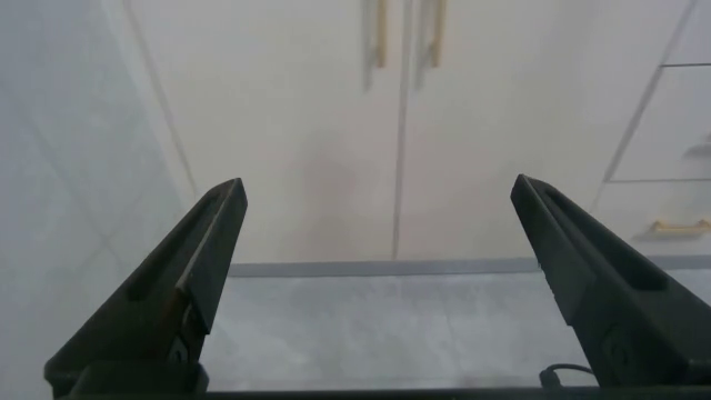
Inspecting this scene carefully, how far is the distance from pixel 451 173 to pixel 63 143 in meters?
0.605

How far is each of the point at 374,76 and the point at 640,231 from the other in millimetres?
693

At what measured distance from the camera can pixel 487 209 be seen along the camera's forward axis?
2.449ft

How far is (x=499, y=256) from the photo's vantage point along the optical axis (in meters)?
0.834

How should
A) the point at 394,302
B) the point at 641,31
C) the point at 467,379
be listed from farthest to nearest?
the point at 394,302 > the point at 467,379 > the point at 641,31

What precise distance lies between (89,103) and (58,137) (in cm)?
7.5

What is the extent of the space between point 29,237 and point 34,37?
23.4cm

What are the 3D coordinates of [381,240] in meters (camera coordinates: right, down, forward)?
(0.064, 0.073, 0.802)

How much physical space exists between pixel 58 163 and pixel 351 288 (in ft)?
2.138

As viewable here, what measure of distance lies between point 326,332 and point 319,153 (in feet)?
1.365

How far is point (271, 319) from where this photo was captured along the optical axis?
2.800ft

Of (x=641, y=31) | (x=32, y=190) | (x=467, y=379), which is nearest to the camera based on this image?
(x=32, y=190)

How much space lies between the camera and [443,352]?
77.3 centimetres

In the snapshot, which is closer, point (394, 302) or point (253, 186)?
point (253, 186)

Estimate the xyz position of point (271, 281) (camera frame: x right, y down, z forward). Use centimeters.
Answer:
(-21.0, 19.1, 93.4)

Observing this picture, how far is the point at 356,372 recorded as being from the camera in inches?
29.40

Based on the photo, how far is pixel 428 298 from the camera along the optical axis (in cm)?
88.4

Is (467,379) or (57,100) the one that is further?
(467,379)

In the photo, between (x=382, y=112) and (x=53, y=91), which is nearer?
(x=53, y=91)

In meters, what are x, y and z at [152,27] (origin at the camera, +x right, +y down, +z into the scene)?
(-0.298, -0.271, 0.530)

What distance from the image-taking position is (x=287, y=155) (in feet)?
2.174

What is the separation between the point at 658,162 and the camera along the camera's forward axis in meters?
0.672

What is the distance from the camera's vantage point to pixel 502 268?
92.5 cm
